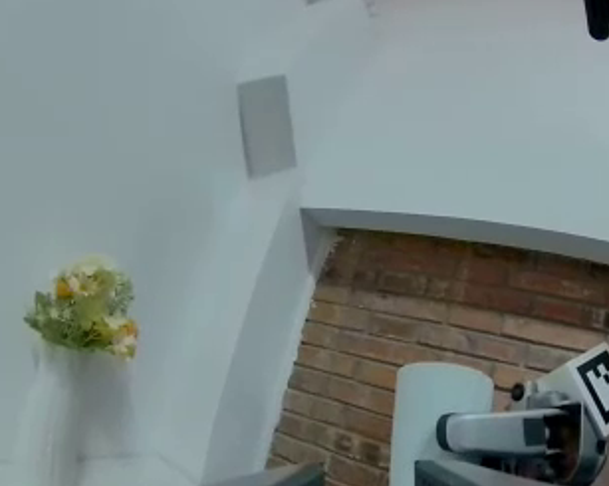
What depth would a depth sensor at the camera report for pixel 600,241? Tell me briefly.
39.2 centimetres or so.
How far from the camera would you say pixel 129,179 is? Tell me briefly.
Looks like 52.6 centimetres.
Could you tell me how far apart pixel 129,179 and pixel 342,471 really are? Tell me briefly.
Best guess: 70.1 centimetres.
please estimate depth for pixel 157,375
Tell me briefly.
Roughly 56.0 centimetres from the viewpoint.
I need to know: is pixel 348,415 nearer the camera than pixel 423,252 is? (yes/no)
Yes
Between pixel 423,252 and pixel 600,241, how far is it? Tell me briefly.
Roughly 38.0 centimetres.
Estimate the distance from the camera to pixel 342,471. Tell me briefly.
Looks like 50.8 centimetres.
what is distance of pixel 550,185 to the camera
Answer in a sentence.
Its depth is about 48.2 centimetres.
